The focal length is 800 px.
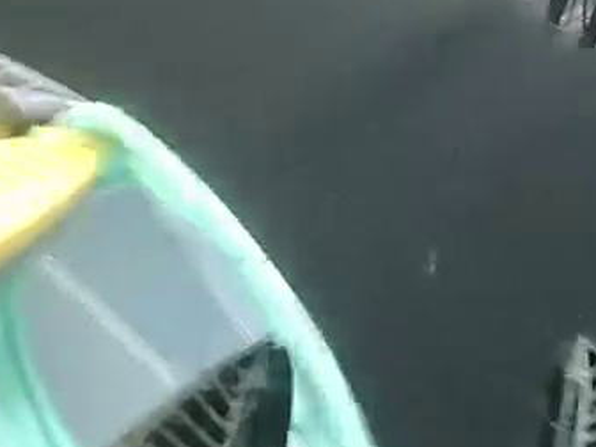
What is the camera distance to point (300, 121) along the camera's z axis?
0.441 metres

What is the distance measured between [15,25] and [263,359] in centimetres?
40.5

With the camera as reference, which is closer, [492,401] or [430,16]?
[492,401]

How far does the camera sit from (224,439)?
4.15 inches

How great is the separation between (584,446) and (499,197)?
0.329m

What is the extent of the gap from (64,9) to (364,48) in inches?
6.84

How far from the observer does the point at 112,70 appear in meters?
0.454

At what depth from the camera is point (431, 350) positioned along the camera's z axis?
0.355 meters

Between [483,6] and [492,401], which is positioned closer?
[492,401]

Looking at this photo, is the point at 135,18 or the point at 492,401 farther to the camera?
the point at 135,18

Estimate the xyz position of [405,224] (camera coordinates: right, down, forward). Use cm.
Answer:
(5.4, 0.0, 40.1)

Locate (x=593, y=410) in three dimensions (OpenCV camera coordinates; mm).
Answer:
(39, 25, 103)

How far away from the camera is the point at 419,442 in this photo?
1.072ft

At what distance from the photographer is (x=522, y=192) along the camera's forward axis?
42.0 centimetres

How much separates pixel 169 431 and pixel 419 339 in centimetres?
26.5

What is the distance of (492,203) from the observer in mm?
414

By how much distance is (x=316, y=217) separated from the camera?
15.72 inches

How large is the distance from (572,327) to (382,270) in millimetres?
93

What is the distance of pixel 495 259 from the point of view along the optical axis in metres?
0.389

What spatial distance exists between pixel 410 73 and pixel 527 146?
82 mm

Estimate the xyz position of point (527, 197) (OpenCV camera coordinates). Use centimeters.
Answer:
(12.1, -1.4, 41.7)
